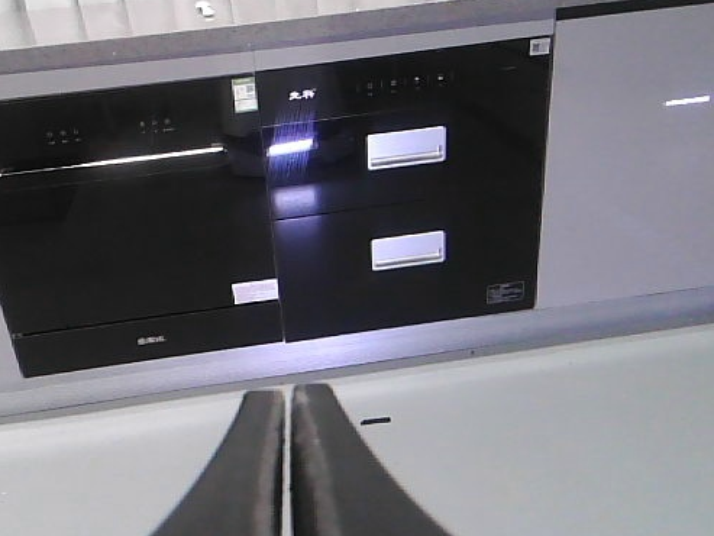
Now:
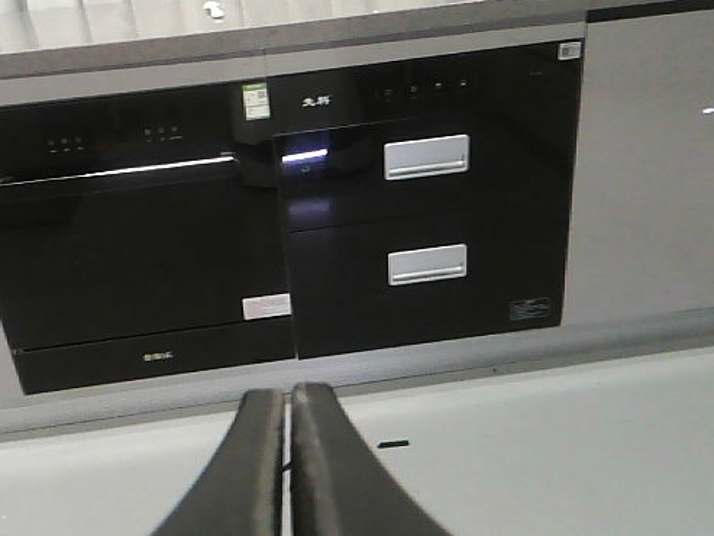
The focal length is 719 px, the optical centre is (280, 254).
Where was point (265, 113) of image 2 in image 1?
[253, 106]
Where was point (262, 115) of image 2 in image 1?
[251, 108]
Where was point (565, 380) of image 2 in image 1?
[540, 360]
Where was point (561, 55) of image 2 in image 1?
[531, 51]
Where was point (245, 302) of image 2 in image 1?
[234, 287]
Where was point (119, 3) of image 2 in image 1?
[113, 3]
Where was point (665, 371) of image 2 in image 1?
[635, 351]
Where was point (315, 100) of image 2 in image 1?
[300, 94]
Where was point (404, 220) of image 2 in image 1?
[386, 208]
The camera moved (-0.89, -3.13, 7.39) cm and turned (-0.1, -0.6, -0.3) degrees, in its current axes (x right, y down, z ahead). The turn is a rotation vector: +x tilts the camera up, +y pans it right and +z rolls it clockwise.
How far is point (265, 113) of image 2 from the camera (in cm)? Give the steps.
Match in image 1: (253, 106)
Lens distortion: small
Corrected for the turn = (253, 106) rotated by (0.1, 0.6, 0.3) degrees = (261, 105)
Shift in y = 105 - 113 = -8 px, too small to triangulate
Estimated depth ≈ 137.2 cm
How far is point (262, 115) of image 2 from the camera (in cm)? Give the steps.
Match in image 1: (251, 108)
Lens distortion: small
Corrected for the turn = (251, 108) rotated by (0.1, 0.6, 0.3) degrees = (259, 107)
Shift in y = 107 - 115 = -8 px, too small to triangulate
Estimated depth ≈ 137.3 cm
